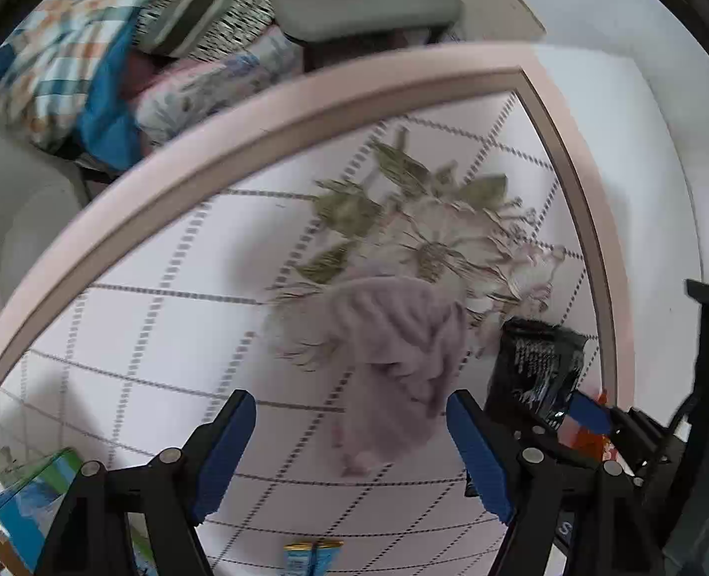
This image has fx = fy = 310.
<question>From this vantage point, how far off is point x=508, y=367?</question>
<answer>140 mm</answer>
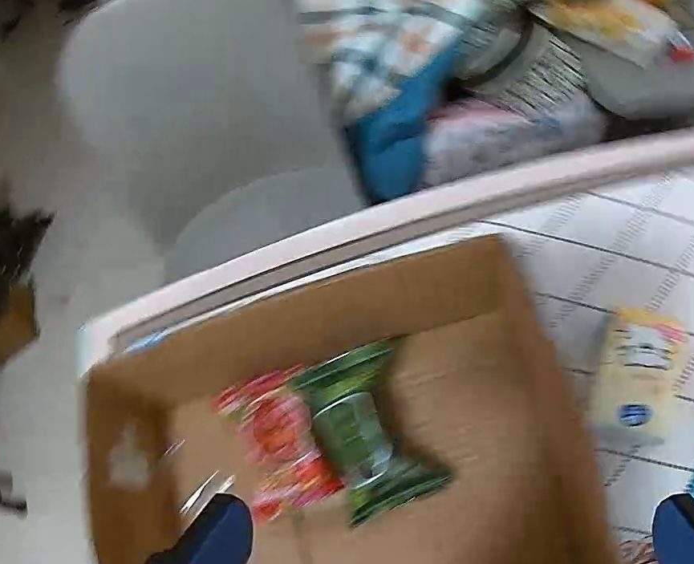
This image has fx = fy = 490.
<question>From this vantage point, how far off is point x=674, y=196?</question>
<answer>371 mm</answer>
